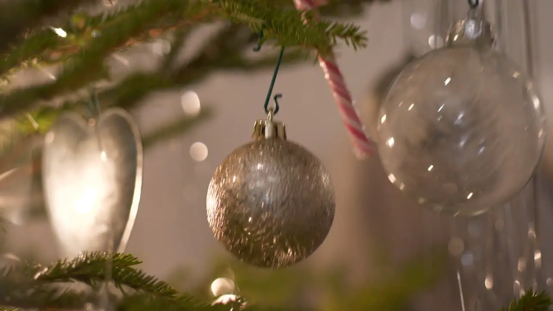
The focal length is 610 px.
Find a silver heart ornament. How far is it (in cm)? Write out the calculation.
Position in the image: (93, 180)
Edge pixels: (88, 250), (103, 112)
Size in pixels = sqrt((103 - 88)^2 + (250 - 112)^2) = 139 px
Physical size: about 7.6 cm
Depth = focal length * physical size / size in pixels = 610 * 7.6 / 139 = 33.4 cm
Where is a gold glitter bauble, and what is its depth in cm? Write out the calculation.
Position in the image: (271, 203)
Edge pixels: (268, 139), (274, 267)
Size in pixels = sqrt((274 - 268)^2 + (267 - 139)^2) = 128 px
Physical size: about 5.7 cm
Depth = focal length * physical size / size in pixels = 610 * 5.7 / 128 = 27.2 cm
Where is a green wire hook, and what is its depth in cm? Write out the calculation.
Position in the image: (273, 79)
Edge pixels: (262, 29), (275, 113)
Size in pixels = sqrt((275 - 262)^2 + (113 - 29)^2) = 85 px
Physical size: about 4.1 cm
Depth = focal length * physical size / size in pixels = 610 * 4.1 / 85 = 29.4 cm
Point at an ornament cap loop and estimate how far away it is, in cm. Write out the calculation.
Position in the image: (471, 31)
Edge pixels: (447, 33), (493, 30)
Size in pixels = sqrt((493 - 447)^2 + (33 - 30)^2) = 46 px
Physical size: about 2.2 cm
Depth = focal length * physical size / size in pixels = 610 * 2.2 / 46 = 29.2 cm
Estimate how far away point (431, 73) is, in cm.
27.5
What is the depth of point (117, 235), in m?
0.330
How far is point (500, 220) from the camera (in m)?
0.413
